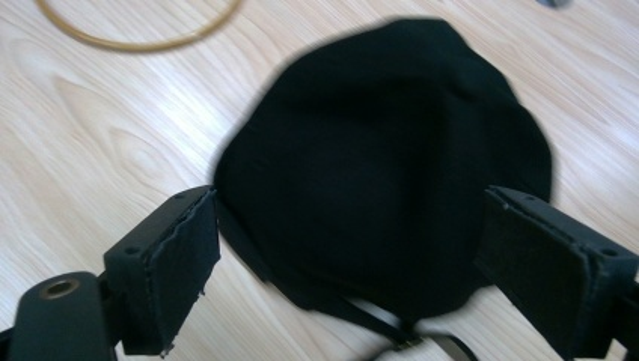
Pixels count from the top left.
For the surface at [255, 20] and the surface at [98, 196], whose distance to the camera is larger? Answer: the surface at [255, 20]
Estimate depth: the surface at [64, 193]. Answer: 19 cm
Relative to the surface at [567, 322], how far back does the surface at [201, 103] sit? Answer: 16 cm
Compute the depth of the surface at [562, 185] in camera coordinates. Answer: 25 cm
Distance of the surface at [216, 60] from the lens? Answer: 24 cm
